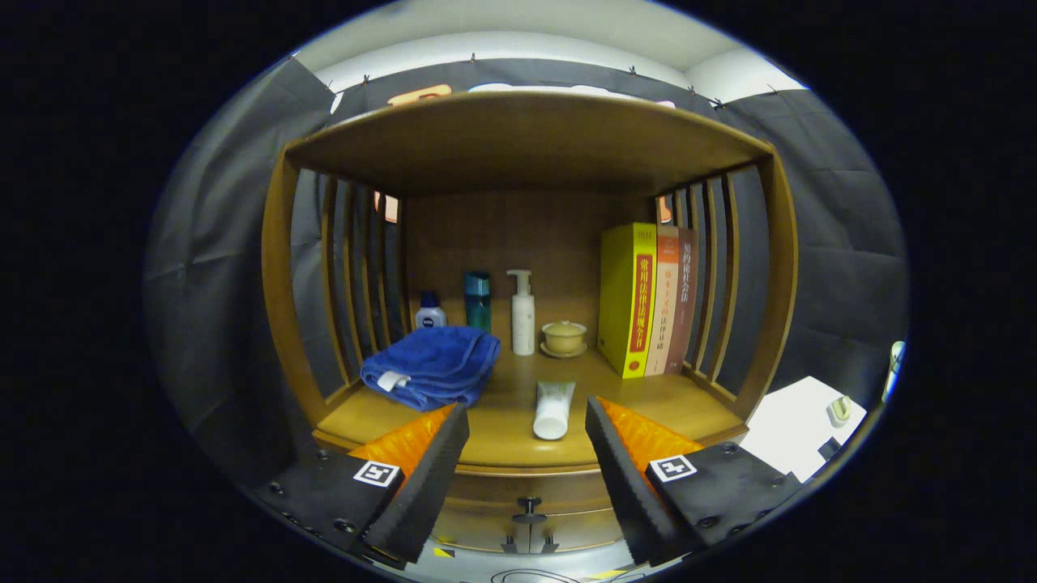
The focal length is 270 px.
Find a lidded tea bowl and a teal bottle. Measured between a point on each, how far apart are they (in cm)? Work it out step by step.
Lidded tea bowl: at (564, 337), depth ≈ 46.1 cm
Teal bottle: at (477, 298), depth ≈ 48.8 cm
Gap in the image plane ≈ 17.6 cm
Depth gap = 48.8 - 46.1 = 2.7 cm
Total distance = √(gap in the image plane² + depth gap²) = √(17.6² + 2.7²) = 17.8 cm
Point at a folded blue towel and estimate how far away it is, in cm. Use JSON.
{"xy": [433, 366], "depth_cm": 31.7}
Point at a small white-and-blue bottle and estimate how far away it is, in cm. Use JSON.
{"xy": [428, 314], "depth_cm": 49.0}
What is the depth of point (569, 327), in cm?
48.3
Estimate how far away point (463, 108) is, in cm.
17.4
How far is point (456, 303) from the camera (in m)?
0.519
